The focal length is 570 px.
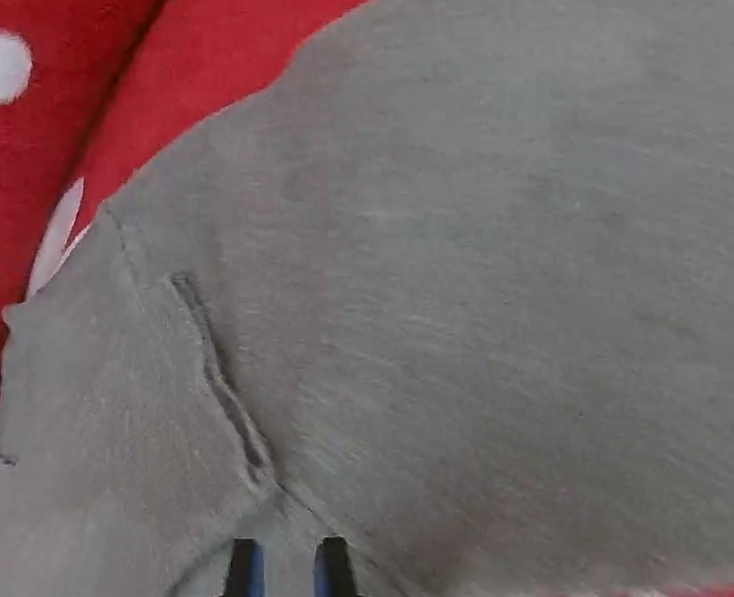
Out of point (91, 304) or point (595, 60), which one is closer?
point (595, 60)

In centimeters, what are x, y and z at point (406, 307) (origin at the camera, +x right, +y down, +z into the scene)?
(0.9, 0.2, 12.6)

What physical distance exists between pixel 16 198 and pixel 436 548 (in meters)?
0.22

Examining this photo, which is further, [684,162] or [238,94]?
[238,94]

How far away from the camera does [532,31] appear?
11.1 centimetres

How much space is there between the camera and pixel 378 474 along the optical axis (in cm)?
12.4

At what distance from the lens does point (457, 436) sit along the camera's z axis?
115 mm

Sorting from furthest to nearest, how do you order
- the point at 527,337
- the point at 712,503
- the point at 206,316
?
1. the point at 206,316
2. the point at 527,337
3. the point at 712,503

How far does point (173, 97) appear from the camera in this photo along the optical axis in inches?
7.35

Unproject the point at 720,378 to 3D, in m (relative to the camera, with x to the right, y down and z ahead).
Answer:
(0.062, 0.011, 0.085)

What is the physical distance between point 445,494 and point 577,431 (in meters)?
0.03

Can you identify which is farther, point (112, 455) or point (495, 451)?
point (112, 455)

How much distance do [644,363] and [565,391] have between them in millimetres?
17

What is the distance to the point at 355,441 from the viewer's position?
0.13 meters

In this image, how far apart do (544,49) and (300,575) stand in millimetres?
135

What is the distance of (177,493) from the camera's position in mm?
159

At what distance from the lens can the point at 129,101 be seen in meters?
0.21

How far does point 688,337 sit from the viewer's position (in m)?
0.09

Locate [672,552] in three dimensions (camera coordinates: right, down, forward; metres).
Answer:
(0.057, 0.042, 0.085)

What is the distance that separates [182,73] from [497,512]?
0.559 feet

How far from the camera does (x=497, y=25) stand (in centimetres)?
11.5

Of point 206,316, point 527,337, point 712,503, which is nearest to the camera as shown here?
point 712,503

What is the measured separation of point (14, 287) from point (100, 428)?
0.11 metres
